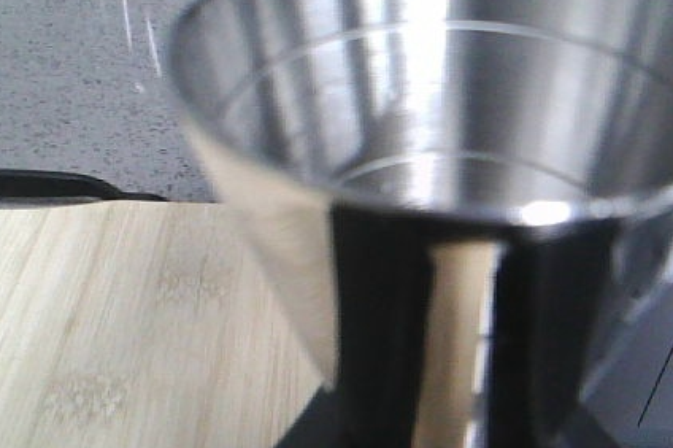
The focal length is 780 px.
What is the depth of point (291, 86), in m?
0.101
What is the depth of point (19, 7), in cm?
41.2
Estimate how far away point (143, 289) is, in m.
0.239
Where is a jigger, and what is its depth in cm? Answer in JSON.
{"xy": [469, 142], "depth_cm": 11.9}
